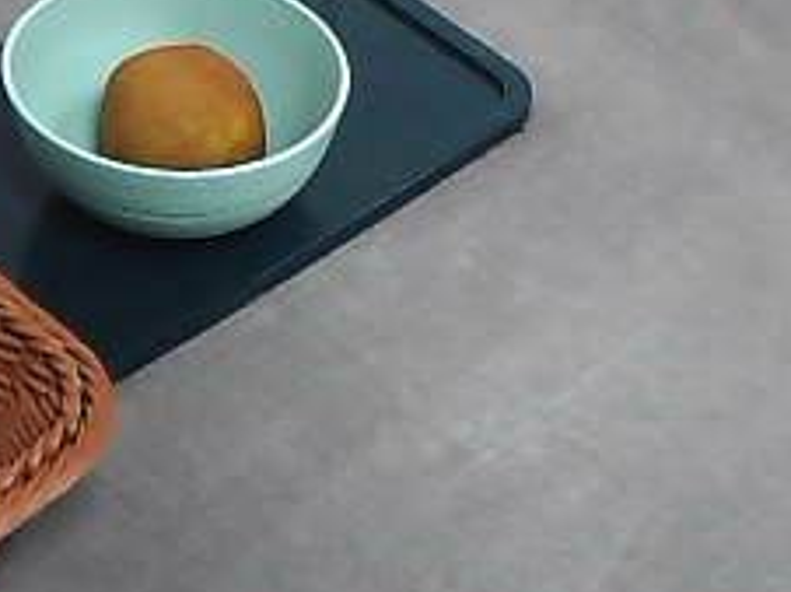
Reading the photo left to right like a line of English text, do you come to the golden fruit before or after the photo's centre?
before
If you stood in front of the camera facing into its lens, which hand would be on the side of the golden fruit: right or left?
right
